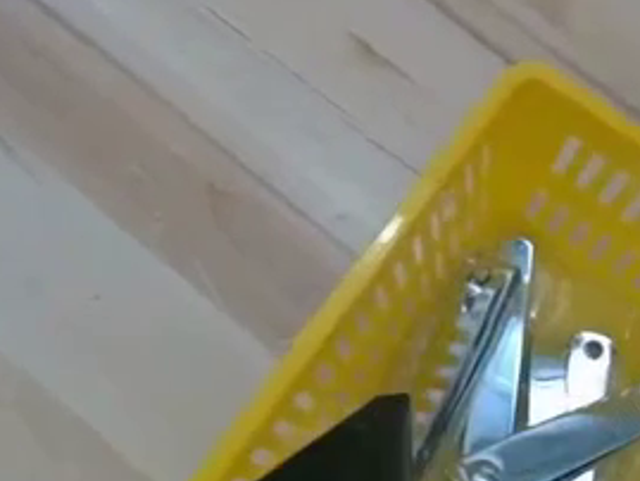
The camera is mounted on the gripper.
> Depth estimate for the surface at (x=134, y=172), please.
Close to 23.0 cm.
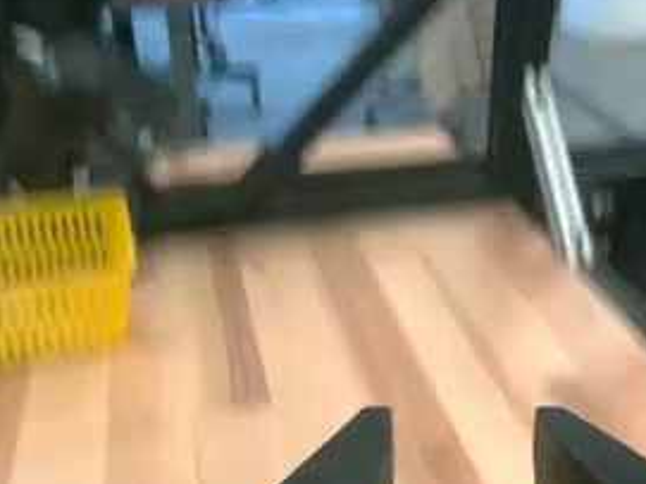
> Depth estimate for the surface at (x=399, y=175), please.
Close to 65.9 cm.
